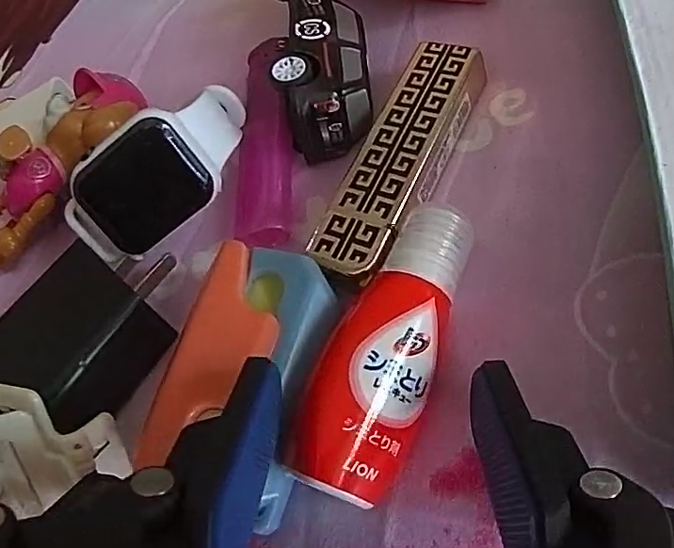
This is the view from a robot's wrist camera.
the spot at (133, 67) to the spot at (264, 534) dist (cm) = 19.6
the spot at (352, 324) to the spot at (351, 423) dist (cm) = 2.3
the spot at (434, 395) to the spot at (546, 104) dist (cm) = 9.2
